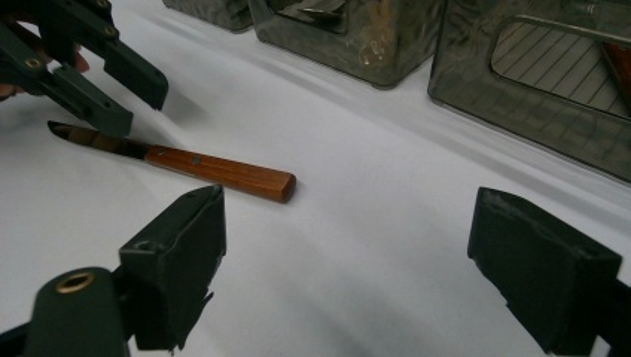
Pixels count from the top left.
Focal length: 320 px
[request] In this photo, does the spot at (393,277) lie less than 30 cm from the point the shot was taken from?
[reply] yes
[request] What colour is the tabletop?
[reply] White or pale grey
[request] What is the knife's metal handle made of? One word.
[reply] Wood
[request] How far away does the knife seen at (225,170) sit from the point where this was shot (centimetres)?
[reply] The camera depth at the knife seen at (225,170) is 18.1 cm.
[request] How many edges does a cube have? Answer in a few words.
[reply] Twelve edges
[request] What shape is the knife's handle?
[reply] It is long, straight and narrow, with a blunt end.
